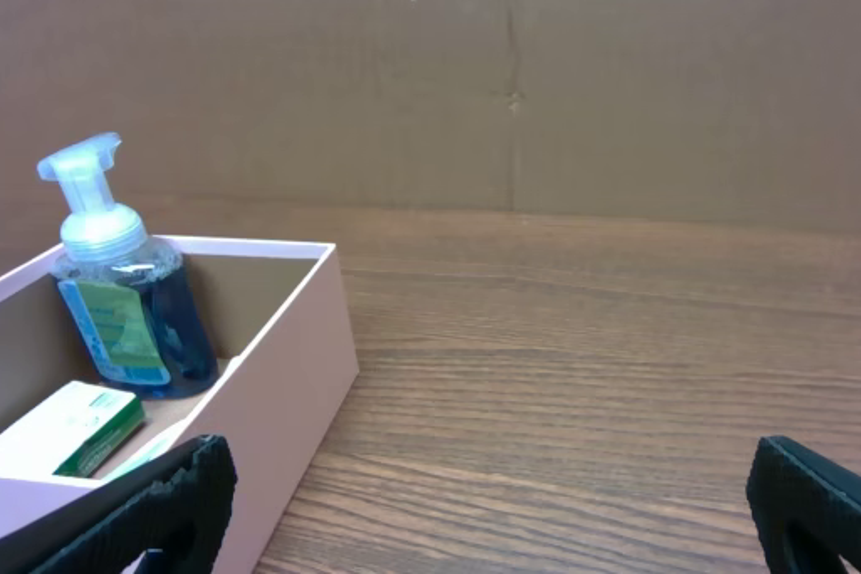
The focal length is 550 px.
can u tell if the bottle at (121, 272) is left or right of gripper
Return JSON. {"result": "left"}
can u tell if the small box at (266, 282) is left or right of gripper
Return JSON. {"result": "left"}
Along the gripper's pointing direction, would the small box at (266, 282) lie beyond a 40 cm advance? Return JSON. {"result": false}
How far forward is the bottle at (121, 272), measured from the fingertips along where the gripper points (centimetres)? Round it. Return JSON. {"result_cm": 22}
